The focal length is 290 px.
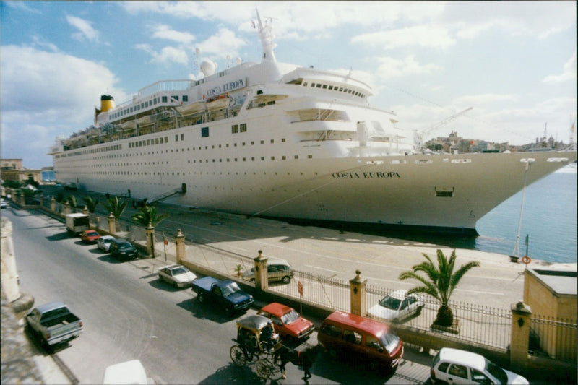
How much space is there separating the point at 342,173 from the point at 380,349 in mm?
13764

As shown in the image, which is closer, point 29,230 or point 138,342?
point 138,342

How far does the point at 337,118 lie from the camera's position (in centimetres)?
2166

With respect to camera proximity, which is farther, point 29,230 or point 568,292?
point 29,230

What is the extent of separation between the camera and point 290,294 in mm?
10992

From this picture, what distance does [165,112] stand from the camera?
3541 cm

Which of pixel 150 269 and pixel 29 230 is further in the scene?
pixel 29 230

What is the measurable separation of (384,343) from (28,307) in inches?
275

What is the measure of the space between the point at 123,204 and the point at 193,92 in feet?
60.0

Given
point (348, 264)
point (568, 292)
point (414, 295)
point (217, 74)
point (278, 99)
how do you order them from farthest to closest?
point (217, 74) > point (278, 99) > point (348, 264) > point (414, 295) > point (568, 292)

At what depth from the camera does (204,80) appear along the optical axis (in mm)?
34906

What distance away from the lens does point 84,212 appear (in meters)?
23.9

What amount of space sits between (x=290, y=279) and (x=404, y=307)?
4.75m

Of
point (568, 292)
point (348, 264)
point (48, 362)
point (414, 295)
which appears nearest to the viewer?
point (568, 292)

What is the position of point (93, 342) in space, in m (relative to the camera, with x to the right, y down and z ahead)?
(-5.63, 4.33, 8.48)

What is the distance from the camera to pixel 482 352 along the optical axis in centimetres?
696

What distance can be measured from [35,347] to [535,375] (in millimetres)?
12744

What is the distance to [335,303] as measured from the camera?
9.97 metres

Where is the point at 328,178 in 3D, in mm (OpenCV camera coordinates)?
(2694, -989, 20125)

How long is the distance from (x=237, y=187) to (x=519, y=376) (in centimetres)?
2181

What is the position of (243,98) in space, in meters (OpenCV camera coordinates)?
(-4.33, -8.86, 27.73)

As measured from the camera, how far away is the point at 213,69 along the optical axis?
1527 inches

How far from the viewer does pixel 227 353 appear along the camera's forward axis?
783cm
